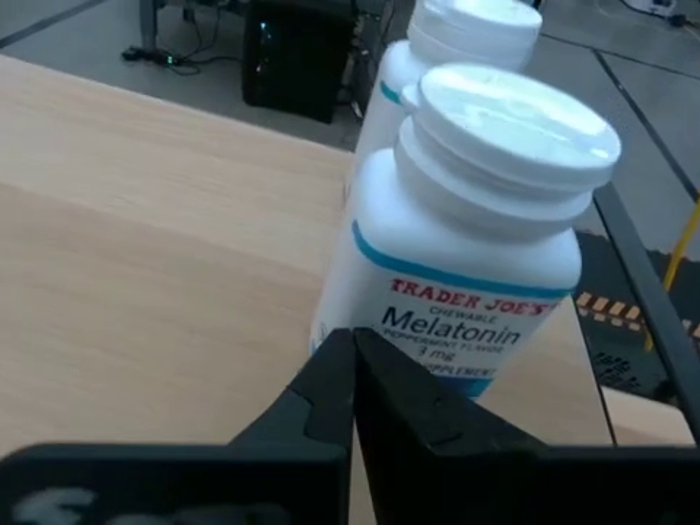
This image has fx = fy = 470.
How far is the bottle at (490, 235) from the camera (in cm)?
10.2
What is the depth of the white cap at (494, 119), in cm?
8.6
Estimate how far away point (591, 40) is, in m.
3.874
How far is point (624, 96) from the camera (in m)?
3.394
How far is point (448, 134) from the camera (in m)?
0.086
